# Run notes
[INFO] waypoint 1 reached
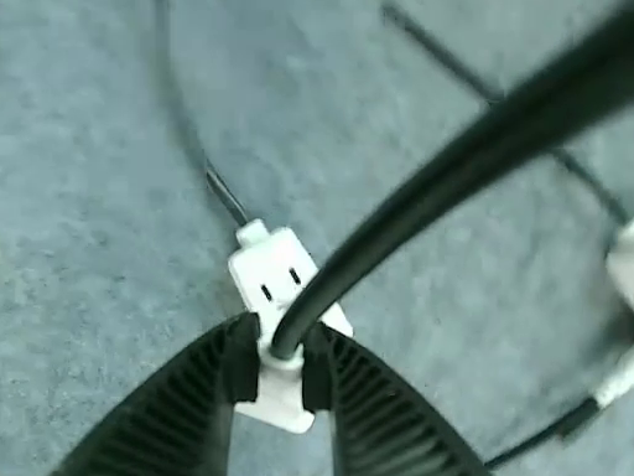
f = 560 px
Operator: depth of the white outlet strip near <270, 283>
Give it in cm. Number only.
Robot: 20.1
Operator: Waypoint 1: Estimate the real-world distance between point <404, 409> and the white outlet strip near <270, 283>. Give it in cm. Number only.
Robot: 10.9
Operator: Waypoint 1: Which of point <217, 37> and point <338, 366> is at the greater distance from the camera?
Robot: point <217, 37>
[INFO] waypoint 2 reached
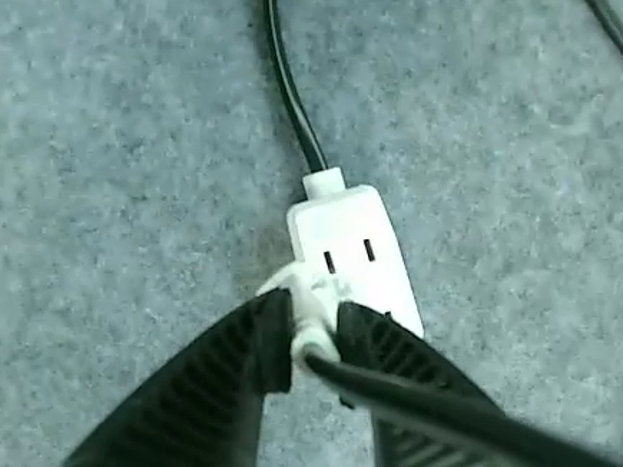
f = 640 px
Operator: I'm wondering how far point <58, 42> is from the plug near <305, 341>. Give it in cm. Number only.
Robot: 11.8
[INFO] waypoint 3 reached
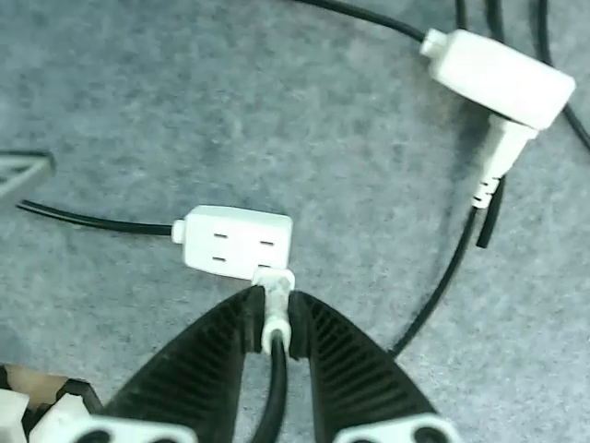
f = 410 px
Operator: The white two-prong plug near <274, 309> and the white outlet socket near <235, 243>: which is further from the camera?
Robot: white outlet socket
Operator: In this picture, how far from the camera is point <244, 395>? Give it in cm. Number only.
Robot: 24.5
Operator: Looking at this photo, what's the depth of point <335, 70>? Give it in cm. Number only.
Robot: 18.0
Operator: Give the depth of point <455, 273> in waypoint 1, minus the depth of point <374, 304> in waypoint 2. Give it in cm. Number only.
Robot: 4.6
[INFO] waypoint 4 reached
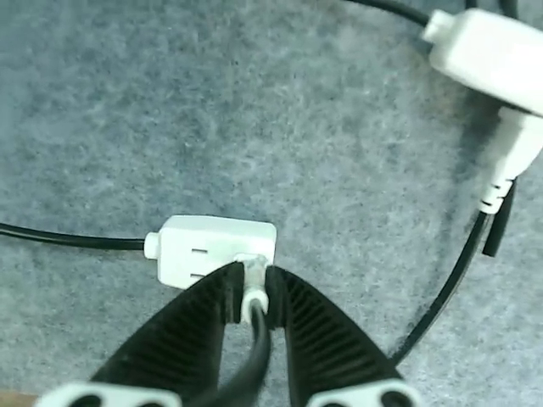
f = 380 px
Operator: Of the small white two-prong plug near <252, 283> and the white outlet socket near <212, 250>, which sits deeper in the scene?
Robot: white outlet socket
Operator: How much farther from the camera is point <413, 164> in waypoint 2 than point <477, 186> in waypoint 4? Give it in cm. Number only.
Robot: 3.8
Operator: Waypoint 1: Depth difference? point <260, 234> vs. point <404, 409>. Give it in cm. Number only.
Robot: 11.3
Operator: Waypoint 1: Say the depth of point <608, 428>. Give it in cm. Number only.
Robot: 23.3
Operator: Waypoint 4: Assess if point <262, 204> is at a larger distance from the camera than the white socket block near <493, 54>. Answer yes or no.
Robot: yes
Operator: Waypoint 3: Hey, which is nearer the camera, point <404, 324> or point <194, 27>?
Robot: point <194, 27>
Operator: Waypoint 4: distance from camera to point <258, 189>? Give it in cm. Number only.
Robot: 16.6
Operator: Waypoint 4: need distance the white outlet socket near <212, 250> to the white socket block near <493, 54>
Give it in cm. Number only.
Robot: 12.1
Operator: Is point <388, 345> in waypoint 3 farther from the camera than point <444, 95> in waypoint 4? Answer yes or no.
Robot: yes
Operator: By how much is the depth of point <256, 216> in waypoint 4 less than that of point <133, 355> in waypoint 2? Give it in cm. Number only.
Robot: 2.7
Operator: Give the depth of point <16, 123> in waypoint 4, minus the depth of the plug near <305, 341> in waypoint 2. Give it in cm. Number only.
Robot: 3.6
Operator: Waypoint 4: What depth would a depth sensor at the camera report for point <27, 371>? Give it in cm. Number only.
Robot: 20.7
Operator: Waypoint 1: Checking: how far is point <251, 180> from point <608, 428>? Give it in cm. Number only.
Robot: 17.9
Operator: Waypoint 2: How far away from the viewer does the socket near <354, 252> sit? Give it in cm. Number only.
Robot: 18.0
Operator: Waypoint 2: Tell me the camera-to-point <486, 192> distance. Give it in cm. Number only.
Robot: 20.1
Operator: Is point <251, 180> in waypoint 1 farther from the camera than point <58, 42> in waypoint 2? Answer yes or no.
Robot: yes
